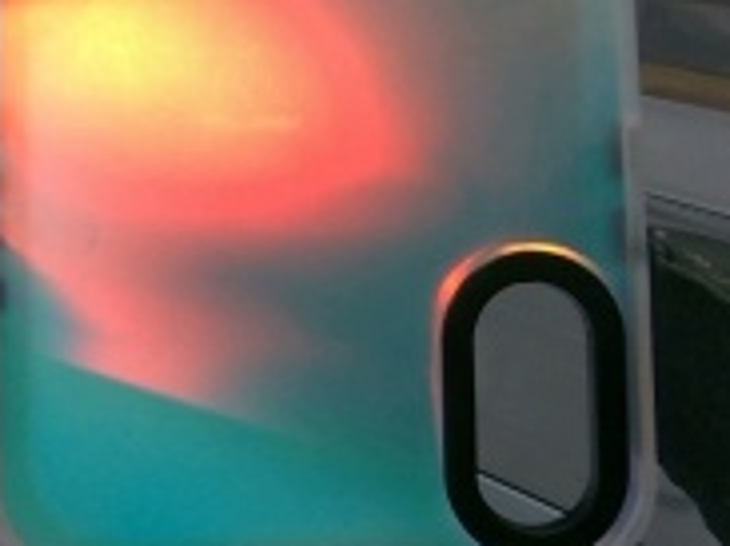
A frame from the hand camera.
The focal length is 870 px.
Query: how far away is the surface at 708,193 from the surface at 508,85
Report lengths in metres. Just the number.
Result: 0.280
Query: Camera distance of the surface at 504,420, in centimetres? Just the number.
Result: 22.7
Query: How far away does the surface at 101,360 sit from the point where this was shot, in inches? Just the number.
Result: 3.5
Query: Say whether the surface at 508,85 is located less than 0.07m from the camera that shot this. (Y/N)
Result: N
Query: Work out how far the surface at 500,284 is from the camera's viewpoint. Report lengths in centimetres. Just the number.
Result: 9.5
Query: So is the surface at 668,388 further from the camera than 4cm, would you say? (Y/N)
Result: Y
